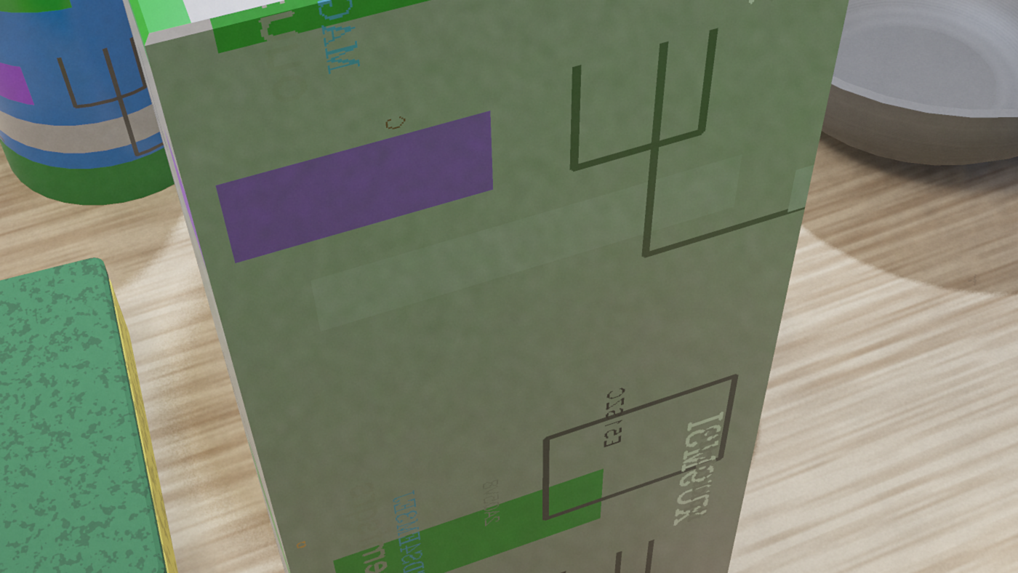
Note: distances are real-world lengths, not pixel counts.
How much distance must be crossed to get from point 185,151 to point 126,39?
0.225 meters

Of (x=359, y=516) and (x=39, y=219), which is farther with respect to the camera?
(x=39, y=219)

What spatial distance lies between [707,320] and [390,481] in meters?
0.056

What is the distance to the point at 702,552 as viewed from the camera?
0.276 meters

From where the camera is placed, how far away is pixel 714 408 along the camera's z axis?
23.7 cm

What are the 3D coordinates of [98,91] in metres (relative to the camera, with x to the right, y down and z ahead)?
(-0.110, -0.052, 0.369)

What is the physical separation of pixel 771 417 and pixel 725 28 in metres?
0.193

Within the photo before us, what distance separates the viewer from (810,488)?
33.4 cm

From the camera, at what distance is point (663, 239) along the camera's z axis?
19.7cm

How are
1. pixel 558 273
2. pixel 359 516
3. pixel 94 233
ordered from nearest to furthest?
pixel 558 273, pixel 359 516, pixel 94 233

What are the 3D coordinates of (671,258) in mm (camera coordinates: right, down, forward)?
(24, -4, 201)

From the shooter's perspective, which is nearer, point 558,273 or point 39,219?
point 558,273

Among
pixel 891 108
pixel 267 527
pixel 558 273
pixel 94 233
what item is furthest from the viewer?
pixel 94 233

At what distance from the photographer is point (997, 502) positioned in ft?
1.085

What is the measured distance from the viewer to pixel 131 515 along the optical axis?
0.973ft

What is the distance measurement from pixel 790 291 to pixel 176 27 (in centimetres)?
25.9

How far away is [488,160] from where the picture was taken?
17.2 centimetres

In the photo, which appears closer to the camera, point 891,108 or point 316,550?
point 316,550

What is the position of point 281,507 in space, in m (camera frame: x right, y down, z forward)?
(-0.035, 0.034, 0.210)

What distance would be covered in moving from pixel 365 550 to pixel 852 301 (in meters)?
0.189

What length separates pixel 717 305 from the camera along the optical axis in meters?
0.214

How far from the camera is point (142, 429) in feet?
1.069

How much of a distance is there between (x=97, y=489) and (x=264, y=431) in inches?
4.80
